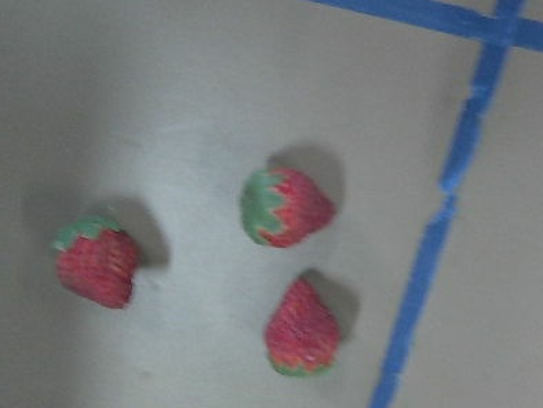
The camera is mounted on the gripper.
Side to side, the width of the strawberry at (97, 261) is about 3.3 cm.
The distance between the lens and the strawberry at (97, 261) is 24.6 cm.
